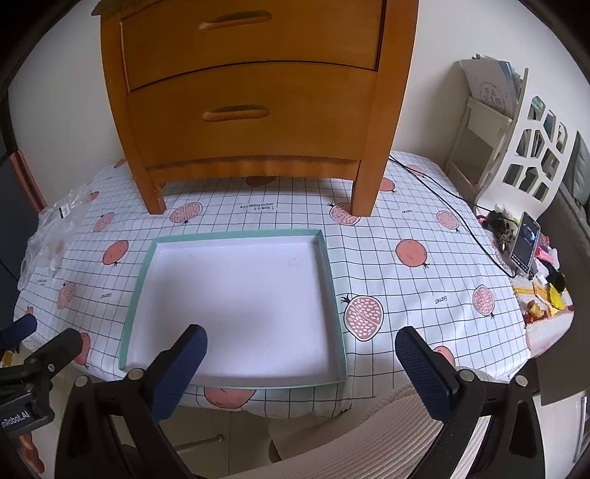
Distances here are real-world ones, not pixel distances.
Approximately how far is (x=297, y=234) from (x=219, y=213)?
6.36 inches

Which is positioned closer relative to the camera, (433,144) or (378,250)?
(378,250)

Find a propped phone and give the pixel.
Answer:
[525, 247]

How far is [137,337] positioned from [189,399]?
121 millimetres

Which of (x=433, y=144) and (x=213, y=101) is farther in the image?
(x=433, y=144)

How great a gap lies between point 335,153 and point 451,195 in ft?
1.373

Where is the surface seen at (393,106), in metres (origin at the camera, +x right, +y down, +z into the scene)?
(0.136, -0.214, 0.248)

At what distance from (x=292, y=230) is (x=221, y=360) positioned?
0.719 ft

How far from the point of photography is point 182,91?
0.226 metres

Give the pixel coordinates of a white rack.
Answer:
(490, 122)

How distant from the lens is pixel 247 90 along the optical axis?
240 millimetres

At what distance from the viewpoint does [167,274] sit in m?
0.321

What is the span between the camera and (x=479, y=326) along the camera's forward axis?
280 millimetres

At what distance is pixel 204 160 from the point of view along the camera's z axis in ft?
1.078

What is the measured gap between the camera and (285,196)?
1.482 ft

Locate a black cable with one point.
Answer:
(461,219)

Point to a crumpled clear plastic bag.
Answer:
[55,228]

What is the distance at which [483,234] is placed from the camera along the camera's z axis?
42.2cm

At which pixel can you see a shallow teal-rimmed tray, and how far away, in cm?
(328, 279), 32.5 cm

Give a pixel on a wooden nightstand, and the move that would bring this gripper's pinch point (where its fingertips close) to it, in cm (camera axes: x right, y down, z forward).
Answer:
(250, 92), offset (-6.2, -25.9, 11.4)

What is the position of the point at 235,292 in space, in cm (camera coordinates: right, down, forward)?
(-8.6, 4.8, 31.0)

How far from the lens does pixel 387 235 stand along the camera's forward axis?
39.4cm

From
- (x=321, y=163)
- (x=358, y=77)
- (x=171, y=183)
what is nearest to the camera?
(x=358, y=77)
